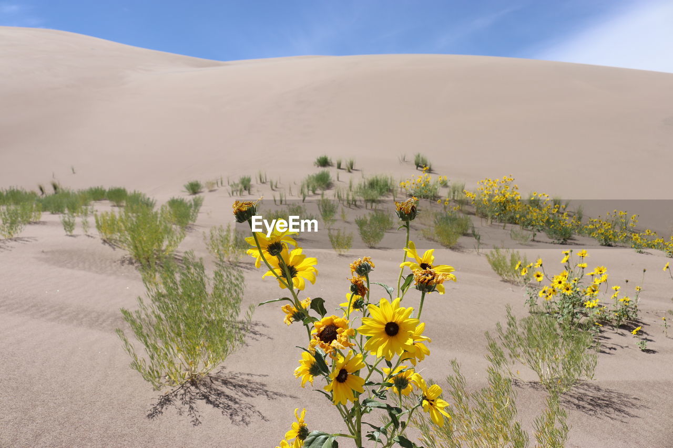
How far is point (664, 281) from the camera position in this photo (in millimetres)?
5102

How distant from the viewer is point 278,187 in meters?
11.7

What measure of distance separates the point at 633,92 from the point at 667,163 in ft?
28.6

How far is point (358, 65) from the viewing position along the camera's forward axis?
26.7m

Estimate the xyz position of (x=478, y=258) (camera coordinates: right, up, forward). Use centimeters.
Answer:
(228, -55, 595)

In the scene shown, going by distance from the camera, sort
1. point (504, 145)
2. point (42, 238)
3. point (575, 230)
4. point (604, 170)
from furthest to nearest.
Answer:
point (504, 145) > point (604, 170) > point (575, 230) > point (42, 238)

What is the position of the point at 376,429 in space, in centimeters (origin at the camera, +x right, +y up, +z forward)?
(12, -62, 111)

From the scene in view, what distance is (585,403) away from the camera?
7.53 ft

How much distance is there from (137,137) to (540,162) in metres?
18.3

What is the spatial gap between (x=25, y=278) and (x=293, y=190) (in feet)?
26.1

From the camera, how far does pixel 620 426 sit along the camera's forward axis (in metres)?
2.08

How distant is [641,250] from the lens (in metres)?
6.70

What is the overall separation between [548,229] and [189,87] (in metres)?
23.3

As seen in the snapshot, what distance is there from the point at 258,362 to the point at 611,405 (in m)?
2.30

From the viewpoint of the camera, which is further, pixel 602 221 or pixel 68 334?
pixel 602 221

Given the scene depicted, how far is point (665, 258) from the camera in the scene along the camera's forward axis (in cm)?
624

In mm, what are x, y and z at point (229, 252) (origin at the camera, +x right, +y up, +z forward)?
(-1428, -386, 4926)

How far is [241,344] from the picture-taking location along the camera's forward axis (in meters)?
2.89

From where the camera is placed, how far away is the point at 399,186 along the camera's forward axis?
10.5 m

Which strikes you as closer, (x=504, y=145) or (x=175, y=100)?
(x=504, y=145)

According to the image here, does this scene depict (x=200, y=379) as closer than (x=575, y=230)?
Yes

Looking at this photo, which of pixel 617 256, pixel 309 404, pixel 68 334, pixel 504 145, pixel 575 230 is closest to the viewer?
pixel 309 404

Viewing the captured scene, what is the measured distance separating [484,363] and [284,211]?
18.6 feet
